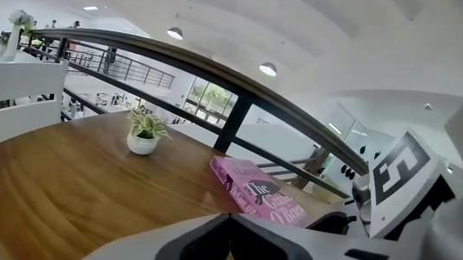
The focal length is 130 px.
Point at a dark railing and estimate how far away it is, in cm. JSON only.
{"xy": [250, 92], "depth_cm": 46.1}
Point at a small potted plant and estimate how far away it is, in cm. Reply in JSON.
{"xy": [147, 130], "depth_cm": 23.0}
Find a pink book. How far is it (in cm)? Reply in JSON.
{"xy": [258, 196], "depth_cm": 26.7}
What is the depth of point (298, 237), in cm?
6.4
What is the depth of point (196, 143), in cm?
44.4
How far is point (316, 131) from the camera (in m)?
0.488
